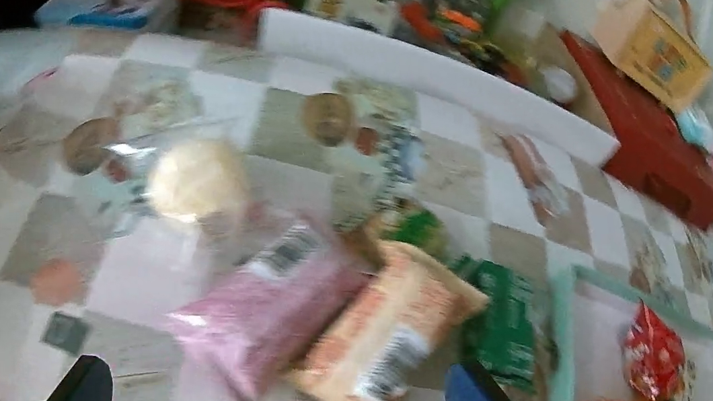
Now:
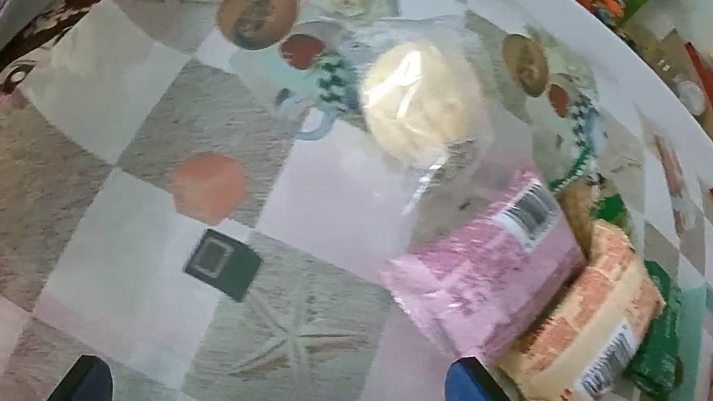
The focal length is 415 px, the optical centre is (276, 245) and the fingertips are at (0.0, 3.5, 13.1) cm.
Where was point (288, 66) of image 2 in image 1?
[110, 181]
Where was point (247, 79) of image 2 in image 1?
[81, 199]
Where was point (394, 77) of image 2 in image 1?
[162, 177]
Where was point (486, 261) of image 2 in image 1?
[235, 301]
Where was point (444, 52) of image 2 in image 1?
[193, 146]
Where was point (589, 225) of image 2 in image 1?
[378, 248]
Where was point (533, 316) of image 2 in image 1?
[295, 338]
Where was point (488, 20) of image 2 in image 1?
[289, 90]
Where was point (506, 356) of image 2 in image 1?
[285, 374]
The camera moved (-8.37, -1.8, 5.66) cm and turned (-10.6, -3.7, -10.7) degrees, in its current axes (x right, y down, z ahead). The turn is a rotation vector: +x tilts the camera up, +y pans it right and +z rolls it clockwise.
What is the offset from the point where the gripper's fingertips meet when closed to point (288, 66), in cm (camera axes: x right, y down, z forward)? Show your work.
In image 1: (110, 181)
Lens distortion: too large to triangulate
Depth ≈ 18.6 cm
Right of the camera ≈ 0.6 cm
Down from the camera ≈ -8.6 cm
From the fingertips = (right, down, depth) - fingertips = (0.6, -8.6, 18.6) - (0.0, 3.5, 13.1) = (0.6, -12.1, 5.5) cm
Would the fingertips close on that exact spot? no
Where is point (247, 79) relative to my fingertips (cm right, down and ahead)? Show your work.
In image 1: (81, 199)
Lens distortion: too large to triangulate
Depth ≈ 18.0 cm
Right of the camera ≈ -1.3 cm
Down from the camera ≈ -7.6 cm
From the fingertips = (right, down, depth) - fingertips = (-1.3, -7.6, 18.0) - (0.0, 3.5, 13.1) = (-1.3, -11.1, 4.9) cm
Would the fingertips close on that exact spot? no
